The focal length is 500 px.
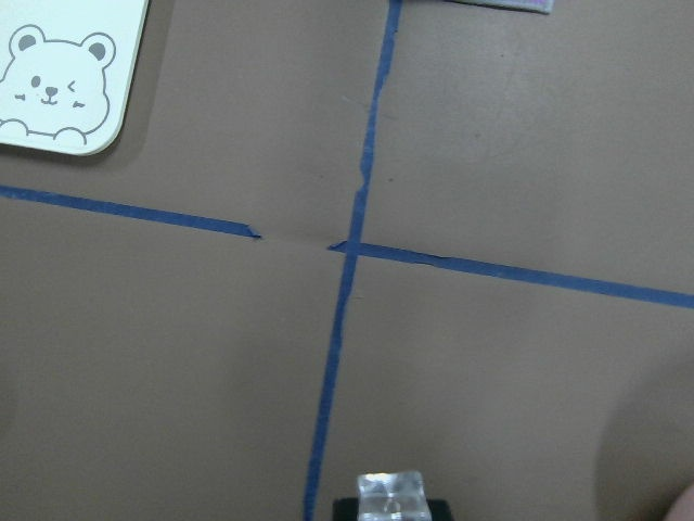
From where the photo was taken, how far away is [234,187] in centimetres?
40.6

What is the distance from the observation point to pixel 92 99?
0.425 m

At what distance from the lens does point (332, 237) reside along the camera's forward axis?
1.290 ft

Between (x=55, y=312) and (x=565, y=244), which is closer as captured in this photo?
(x=565, y=244)

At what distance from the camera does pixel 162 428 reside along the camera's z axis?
39.4 centimetres

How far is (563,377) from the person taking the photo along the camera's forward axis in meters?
0.365

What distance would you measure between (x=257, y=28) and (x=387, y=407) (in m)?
0.323

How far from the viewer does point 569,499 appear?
1.169 ft

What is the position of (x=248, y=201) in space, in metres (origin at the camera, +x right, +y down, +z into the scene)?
(-0.080, -0.046, 0.403)

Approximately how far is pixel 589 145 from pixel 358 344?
0.755 feet

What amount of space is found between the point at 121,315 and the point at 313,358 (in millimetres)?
161

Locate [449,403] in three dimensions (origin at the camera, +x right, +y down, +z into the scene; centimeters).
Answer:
(7.5, 10.7, 37.2)

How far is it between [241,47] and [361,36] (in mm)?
100

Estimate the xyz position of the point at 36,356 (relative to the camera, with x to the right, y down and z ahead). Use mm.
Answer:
(-256, 80, 411)

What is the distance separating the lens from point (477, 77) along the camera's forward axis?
0.392 m

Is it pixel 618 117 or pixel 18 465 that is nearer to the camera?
pixel 618 117

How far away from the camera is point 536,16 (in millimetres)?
391

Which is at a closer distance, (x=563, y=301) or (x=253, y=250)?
(x=563, y=301)

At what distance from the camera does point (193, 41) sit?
422 mm

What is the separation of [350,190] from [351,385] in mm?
151

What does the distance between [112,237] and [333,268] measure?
0.186 meters
